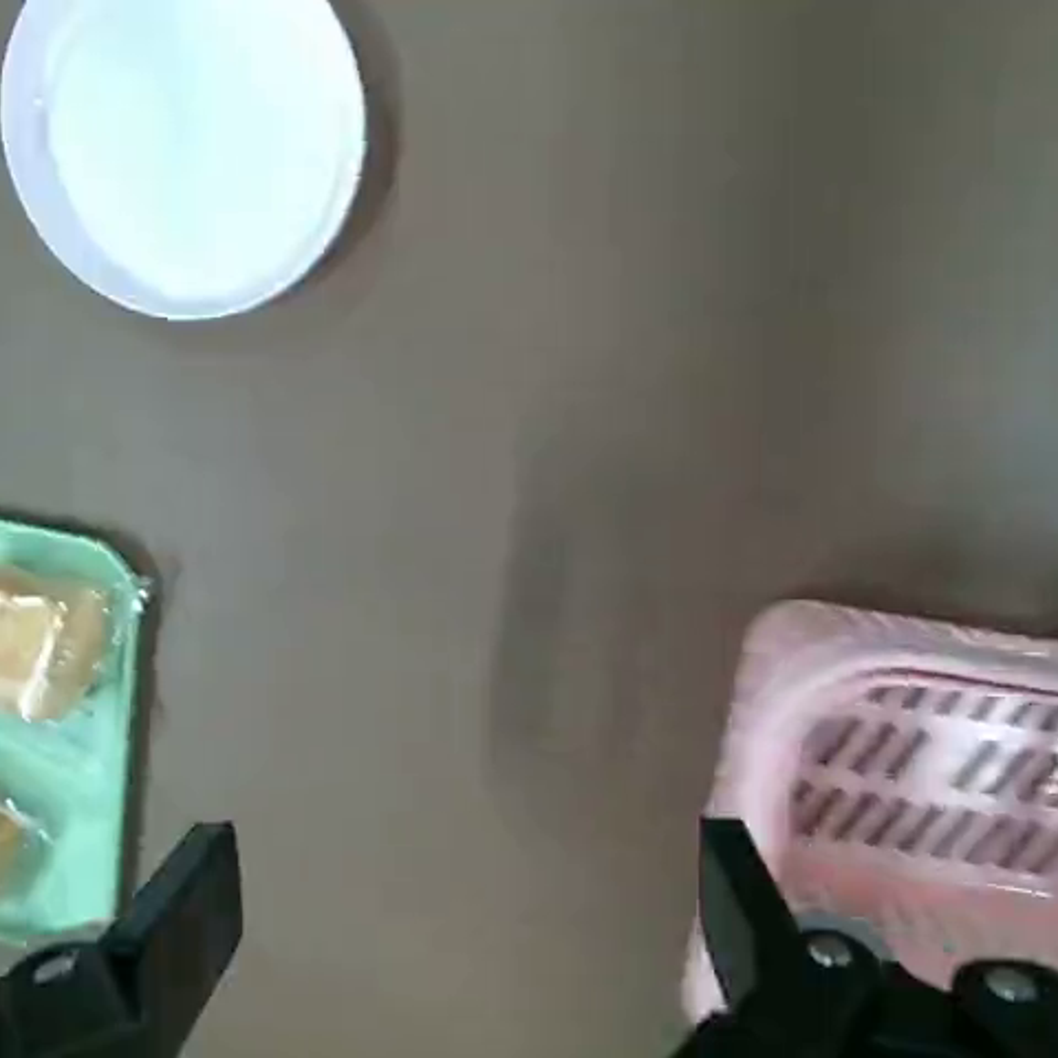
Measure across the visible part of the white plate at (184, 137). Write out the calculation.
Physical size ≈ 18.3 cm
Opposite edges: (7, 159), (362, 159)
Size in the image = 362 - 7 = 355 px
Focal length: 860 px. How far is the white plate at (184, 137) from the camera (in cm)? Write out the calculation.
Depth = focal length * physical size / size in the image = 860 * 18.3 / 355 = 44.3 cm
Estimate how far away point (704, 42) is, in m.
0.400
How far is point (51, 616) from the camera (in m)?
0.443
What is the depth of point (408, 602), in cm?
46.7
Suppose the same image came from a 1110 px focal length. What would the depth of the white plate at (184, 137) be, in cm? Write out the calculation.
Depth = focal length * physical size / size in the image = 1110 * 18.3 / 355 = 57.2 cm
